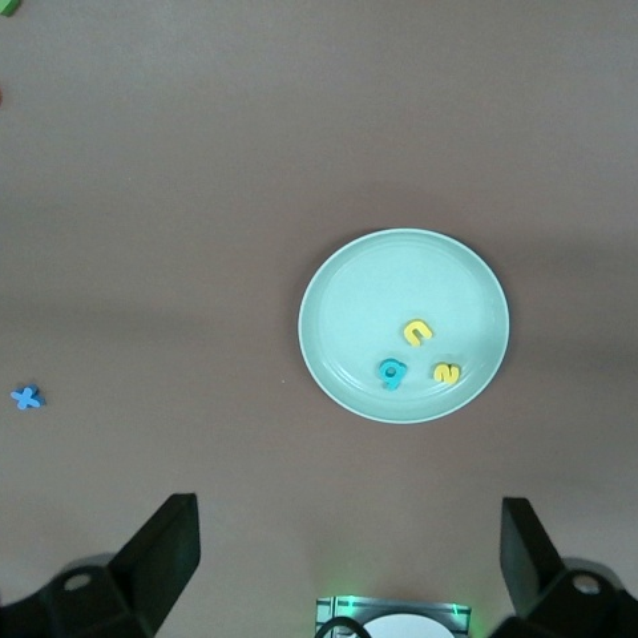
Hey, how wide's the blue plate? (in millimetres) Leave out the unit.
196
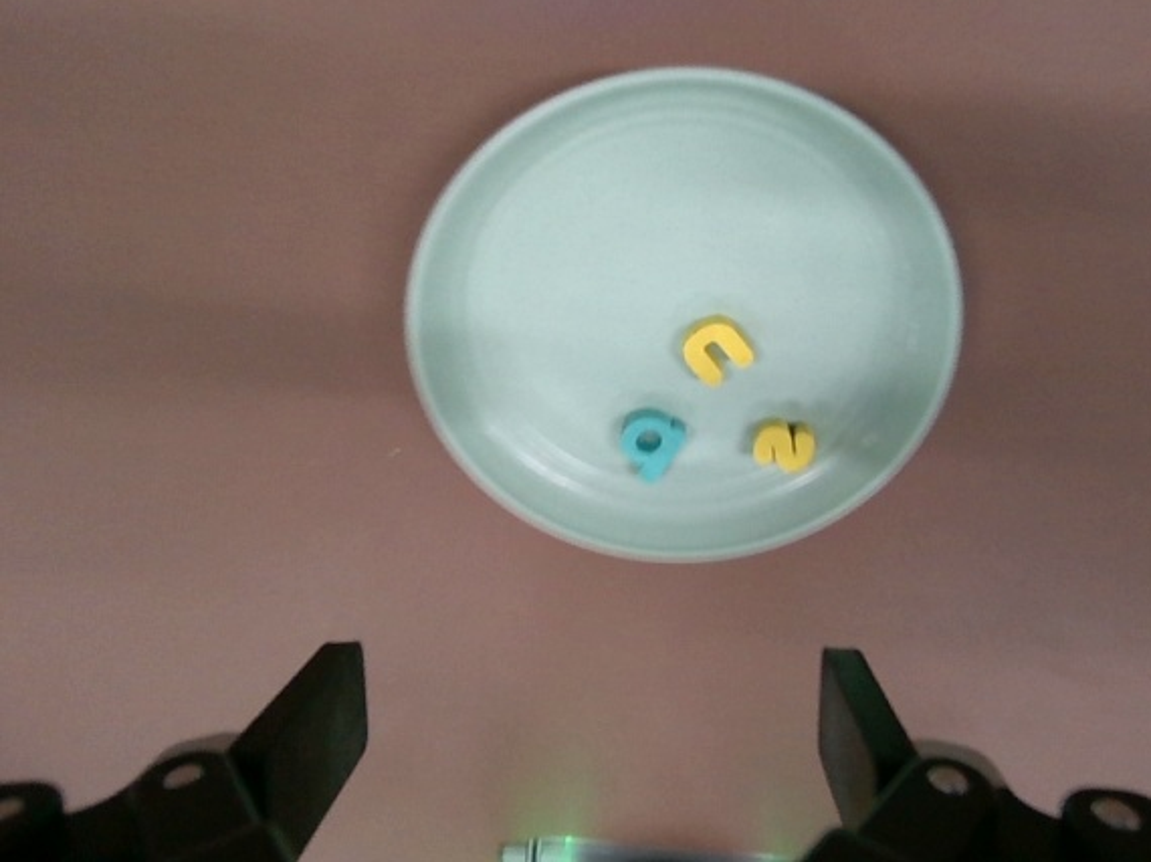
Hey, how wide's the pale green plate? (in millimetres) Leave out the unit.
194
